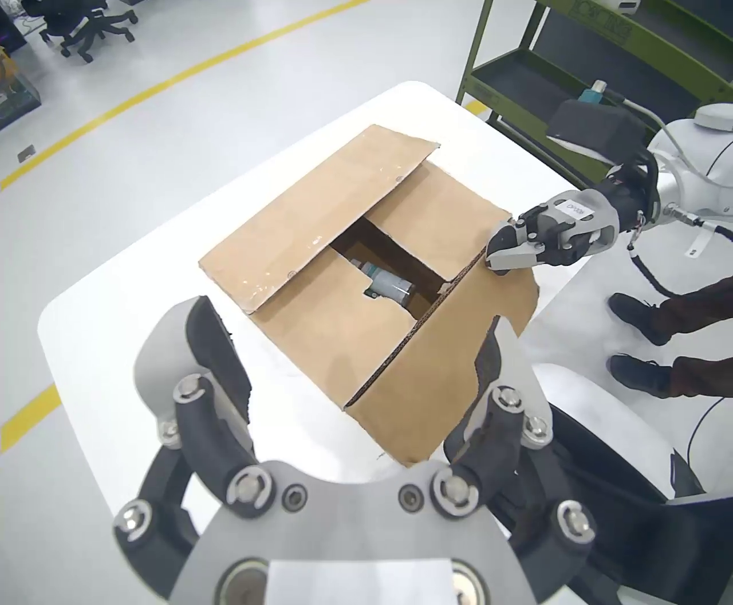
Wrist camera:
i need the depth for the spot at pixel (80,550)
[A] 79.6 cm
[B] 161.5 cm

[A] 79.6 cm

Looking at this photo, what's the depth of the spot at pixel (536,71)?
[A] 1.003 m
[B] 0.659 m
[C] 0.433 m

[A] 1.003 m

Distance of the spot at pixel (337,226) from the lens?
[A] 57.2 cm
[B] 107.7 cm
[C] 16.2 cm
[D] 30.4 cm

[D] 30.4 cm

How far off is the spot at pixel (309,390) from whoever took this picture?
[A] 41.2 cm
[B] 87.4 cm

[A] 41.2 cm

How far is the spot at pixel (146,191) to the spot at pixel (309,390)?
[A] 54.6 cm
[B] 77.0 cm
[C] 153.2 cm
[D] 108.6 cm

[C] 153.2 cm

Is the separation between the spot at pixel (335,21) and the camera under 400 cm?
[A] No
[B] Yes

[B] Yes

